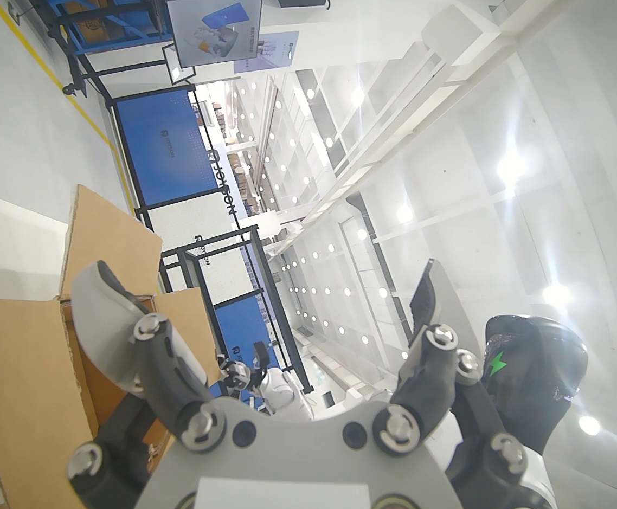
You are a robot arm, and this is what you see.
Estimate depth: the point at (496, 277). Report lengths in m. Around 4.387 m.
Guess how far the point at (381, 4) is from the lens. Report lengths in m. Around 3.278 m.
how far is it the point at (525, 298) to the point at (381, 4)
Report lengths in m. Around 4.863 m.
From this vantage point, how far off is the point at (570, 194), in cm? Around 372.6 cm.
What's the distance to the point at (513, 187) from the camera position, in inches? Around 164.5 in.
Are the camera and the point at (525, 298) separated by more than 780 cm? No.
